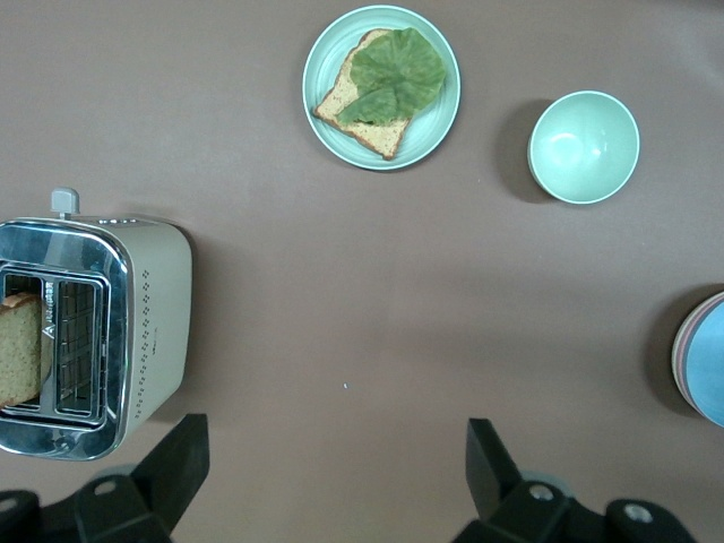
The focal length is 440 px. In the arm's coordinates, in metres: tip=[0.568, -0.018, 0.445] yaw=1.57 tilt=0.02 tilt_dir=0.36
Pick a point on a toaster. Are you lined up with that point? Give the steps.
Toaster: at (109, 276)
Where the gripper would land: (356, 287)
Offset right in the picture ~ -0.237 m
Offset up in the picture ~ 0.039 m
Picture right, in the arm's axes = (cos(yaw), sin(yaw)) = (cos(1.57), sin(1.57)) = (0.001, 1.000)
Picture up, in the arm's axes = (-sin(yaw), cos(yaw)) = (-1.000, 0.001)
Move = offset right * picture right + offset up * picture up = -0.237 * (0.001, 1.000) + 0.039 * (-1.000, 0.001) = (-0.039, -0.237) m
Target = tip + move = (0.568, -0.018) + (-0.039, -0.237) = (0.529, -0.255) m
Distance to move = sqrt((-0.039)**2 + (-0.237)**2) = 0.240 m
Lined up (within 0.02 m)? 0.240 >= 0.02, so no
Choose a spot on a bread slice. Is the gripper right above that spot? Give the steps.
Bread slice: at (20, 310)
Where the gripper would land: (356, 287)
Offset right in the picture ~ -0.325 m
Offset up in the picture ~ 0.008 m, ignoring height (the point only appears below the landing spot because of the viewpoint)
Picture right, in the arm's axes = (cos(yaw), sin(yaw)) = (cos(1.57), sin(1.57)) = (0.001, 1.000)
Picture up, in the arm's axes = (-sin(yaw), cos(yaw)) = (-1.000, 0.001)
Move = offset right * picture right + offset up * picture up = -0.325 * (0.001, 1.000) + 0.008 * (-1.000, 0.001) = (-0.008, -0.325) m
Target = tip + move = (0.568, -0.018) + (-0.008, -0.325) = (0.560, -0.343) m
Distance to move = sqrt((-0.008)**2 + (-0.325)**2) = 0.325 m
Lined up (within 0.02 m)? 0.325 >= 0.02, so no
